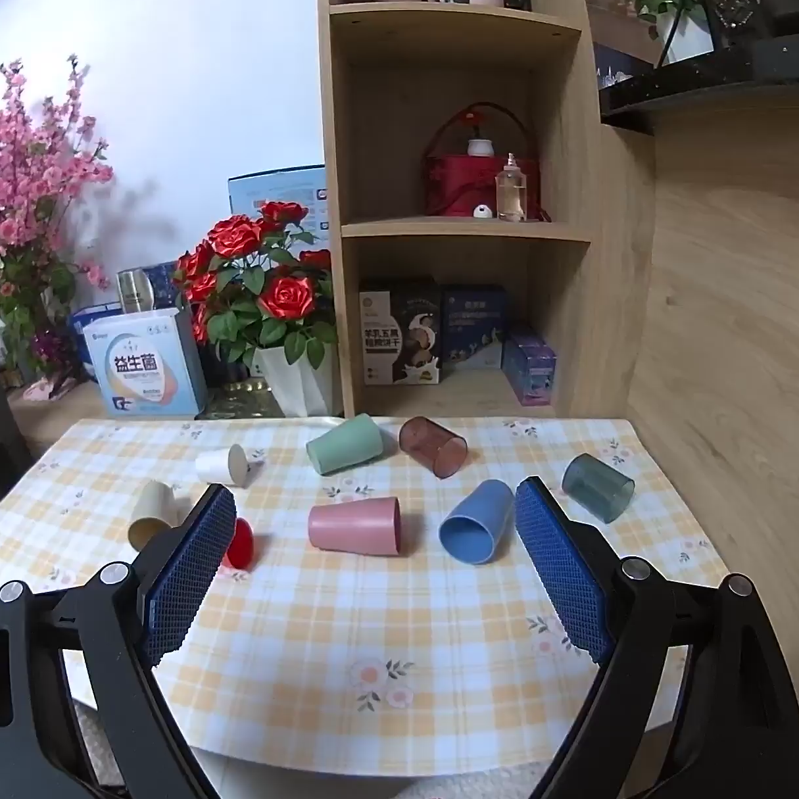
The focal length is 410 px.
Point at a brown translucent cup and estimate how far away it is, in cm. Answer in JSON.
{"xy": [427, 441], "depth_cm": 60.6}
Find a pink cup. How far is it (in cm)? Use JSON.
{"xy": [365, 527], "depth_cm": 44.5}
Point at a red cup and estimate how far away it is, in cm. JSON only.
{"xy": [237, 563], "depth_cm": 44.5}
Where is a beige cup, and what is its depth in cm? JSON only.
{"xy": [153, 512], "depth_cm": 45.0}
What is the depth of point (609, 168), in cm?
51.1
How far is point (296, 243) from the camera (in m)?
0.767
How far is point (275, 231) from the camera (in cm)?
63.0
